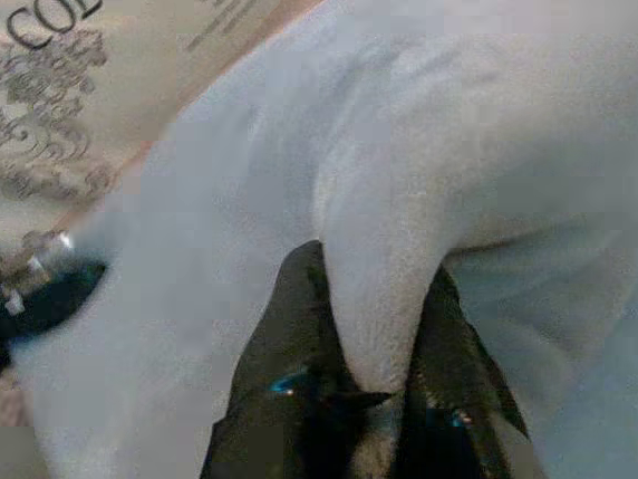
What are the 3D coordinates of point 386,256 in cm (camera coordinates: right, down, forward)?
(1.0, 0.2, 6.5)

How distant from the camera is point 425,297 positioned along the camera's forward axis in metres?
0.065

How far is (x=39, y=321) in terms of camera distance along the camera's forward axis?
0.198 meters

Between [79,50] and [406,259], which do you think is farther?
[79,50]

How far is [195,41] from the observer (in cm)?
74.3

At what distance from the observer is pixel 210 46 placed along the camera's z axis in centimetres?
75.8

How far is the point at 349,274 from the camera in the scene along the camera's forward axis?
6.6 centimetres

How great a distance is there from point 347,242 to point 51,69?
713mm

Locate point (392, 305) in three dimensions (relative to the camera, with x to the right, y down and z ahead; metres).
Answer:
(0.010, 0.009, 0.063)

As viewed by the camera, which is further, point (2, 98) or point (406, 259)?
point (2, 98)

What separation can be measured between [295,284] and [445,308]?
0.073 feet

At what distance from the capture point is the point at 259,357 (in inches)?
2.41

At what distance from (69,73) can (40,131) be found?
0.094m

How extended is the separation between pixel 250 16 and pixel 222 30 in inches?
2.61

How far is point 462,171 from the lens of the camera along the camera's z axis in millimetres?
68

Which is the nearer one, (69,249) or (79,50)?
(69,249)

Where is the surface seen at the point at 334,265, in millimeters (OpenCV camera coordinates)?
(2, 4, 69)

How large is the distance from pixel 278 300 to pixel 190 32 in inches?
30.88

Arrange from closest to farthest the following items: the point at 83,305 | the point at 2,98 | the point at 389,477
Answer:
the point at 389,477 → the point at 83,305 → the point at 2,98

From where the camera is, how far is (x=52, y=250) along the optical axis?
0.208 m

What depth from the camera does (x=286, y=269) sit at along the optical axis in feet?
0.239

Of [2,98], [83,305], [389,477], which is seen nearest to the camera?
[389,477]
